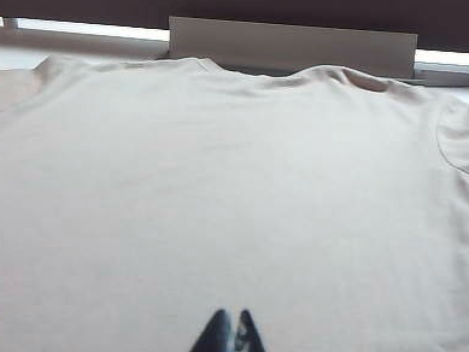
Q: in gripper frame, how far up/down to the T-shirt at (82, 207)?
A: down 0.222 m
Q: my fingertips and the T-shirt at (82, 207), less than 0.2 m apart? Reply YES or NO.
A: NO
